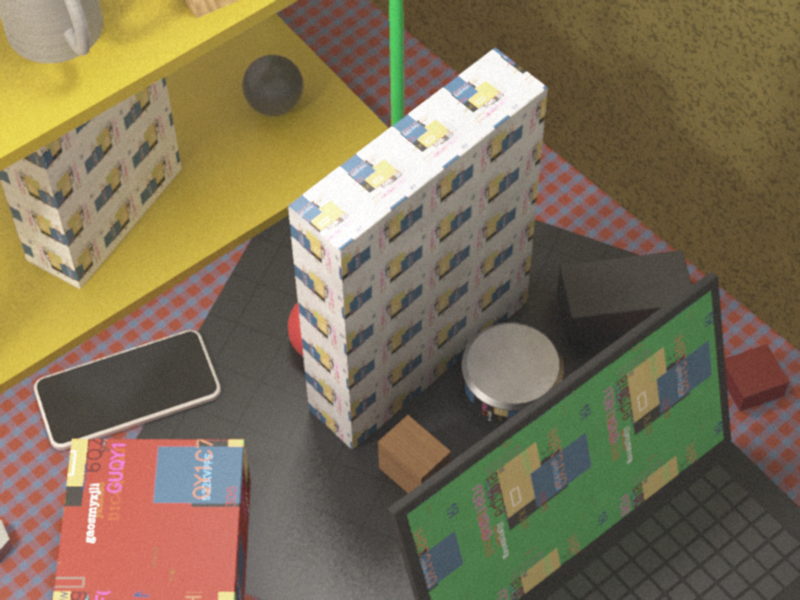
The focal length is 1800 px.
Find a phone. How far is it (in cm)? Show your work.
Position in the image: (127, 389)
Opposite edges: (43, 417), (210, 361)
Apparent size = √((210 − 43)² + (417 − 361)²) = 176 px
Real size ≈ 14.7 cm
Depth = focal length × real size ÷ apparent size = 1800 × 14.7 ÷ 176 = 150.3 cm
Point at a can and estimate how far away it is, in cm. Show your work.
Position in the image: (509, 369)
Opposite edges: (465, 397), (548, 336)
Apparent size = √((548 − 465)² + (397 − 336)²) = 103 px
Real size ≈ 8.7 cm
Depth = focal length × real size ÷ apparent size = 1800 × 8.7 ÷ 103 = 152.0 cm
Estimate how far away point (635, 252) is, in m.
1.598
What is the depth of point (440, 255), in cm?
137.2
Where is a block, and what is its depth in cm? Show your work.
Position in the image: (755, 377)
Opposite edges: (727, 386), (780, 368)
Apparent size = √((780 − 727)² + (386 − 368)²) = 56 px
Real size ≈ 4.7 cm
Depth = focal length × real size ÷ apparent size = 1800 × 4.7 ÷ 56 = 151.1 cm
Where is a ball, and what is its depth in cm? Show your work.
Position in the image: (272, 85)
Opposite edges: (259, 57), (286, 113)
Apparent size = √((286 − 259)² + (113 − 57)²) = 62 px
Real size ≈ 5.6 cm
Depth = focal length × real size ÷ apparent size = 1800 × 5.6 ÷ 62 = 162.6 cm
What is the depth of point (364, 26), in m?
1.744
